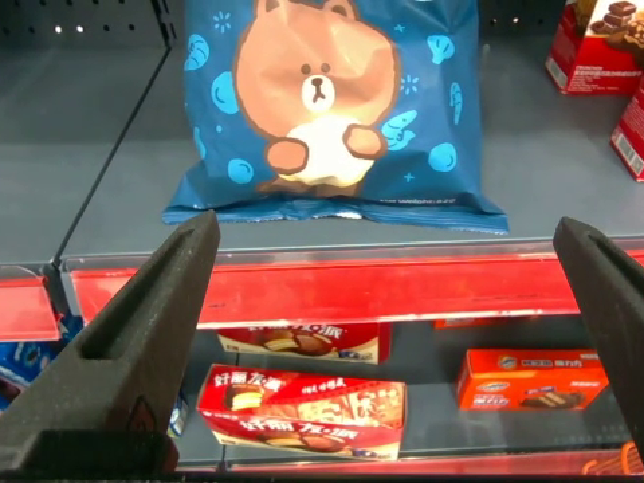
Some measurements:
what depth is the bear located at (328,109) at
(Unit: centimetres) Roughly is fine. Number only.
23

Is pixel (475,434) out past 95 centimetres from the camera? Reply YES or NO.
NO

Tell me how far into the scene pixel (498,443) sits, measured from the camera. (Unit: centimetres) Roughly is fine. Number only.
57

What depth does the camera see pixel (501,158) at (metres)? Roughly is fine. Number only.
0.31

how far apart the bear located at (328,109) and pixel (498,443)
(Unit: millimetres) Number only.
535

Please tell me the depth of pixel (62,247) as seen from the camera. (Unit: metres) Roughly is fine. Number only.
0.28

